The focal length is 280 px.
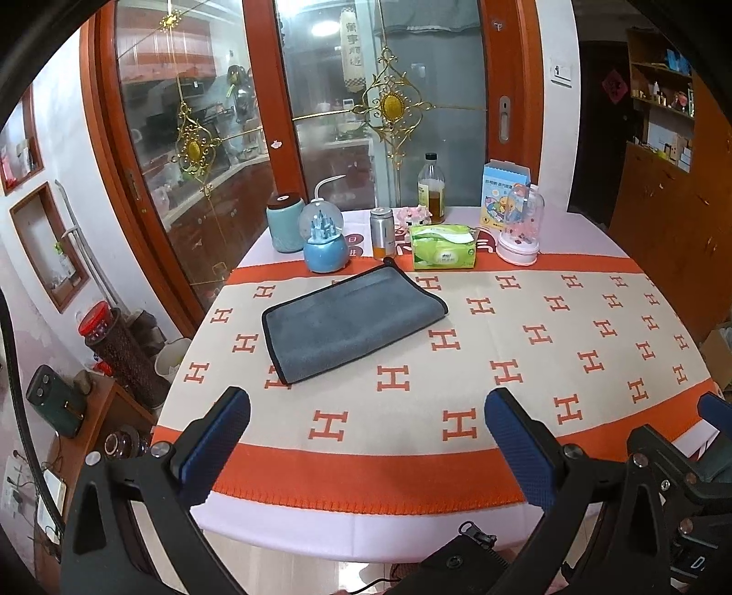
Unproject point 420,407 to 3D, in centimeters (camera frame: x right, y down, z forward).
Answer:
(7.6, 13.3, 36.3)

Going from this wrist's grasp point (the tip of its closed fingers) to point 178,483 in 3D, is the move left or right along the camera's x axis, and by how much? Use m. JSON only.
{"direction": "left", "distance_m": 0.054}

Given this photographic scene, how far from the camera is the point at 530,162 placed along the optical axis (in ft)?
2.342

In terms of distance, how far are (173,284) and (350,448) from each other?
1.274 meters

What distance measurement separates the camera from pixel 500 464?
0.930 feet

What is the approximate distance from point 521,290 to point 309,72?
2.719 feet

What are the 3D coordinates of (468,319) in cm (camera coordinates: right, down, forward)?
(18.4, 1.7, 47.2)

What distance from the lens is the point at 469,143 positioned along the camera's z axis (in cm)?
73.9

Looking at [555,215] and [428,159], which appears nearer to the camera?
[428,159]

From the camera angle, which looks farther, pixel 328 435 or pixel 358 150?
pixel 358 150

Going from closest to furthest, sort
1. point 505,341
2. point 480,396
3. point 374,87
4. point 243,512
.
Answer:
point 243,512, point 480,396, point 505,341, point 374,87

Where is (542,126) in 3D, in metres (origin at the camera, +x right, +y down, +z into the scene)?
(0.571, -0.590, 0.621)

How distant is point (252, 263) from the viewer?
69.5 cm

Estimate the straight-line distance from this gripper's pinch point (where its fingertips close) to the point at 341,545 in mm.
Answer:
254

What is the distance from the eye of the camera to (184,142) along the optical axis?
0.731m

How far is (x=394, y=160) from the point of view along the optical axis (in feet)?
2.620

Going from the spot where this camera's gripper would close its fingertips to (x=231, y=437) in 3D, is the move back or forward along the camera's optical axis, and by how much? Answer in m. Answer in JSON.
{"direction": "back", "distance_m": 0.039}

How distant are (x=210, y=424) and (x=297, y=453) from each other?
11.38 inches

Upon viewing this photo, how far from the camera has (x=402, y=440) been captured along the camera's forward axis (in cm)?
33.1

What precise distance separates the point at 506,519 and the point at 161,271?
1.487 m

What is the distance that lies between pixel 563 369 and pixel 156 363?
5.550 feet

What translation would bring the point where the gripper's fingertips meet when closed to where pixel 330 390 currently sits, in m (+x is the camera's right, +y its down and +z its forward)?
(-0.050, 0.083, 0.267)

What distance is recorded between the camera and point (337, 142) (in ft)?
2.508

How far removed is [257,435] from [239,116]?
93.0 centimetres

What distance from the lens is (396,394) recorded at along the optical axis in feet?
1.256

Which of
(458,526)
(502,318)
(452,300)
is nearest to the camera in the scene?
(458,526)

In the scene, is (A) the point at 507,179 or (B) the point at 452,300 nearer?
(B) the point at 452,300
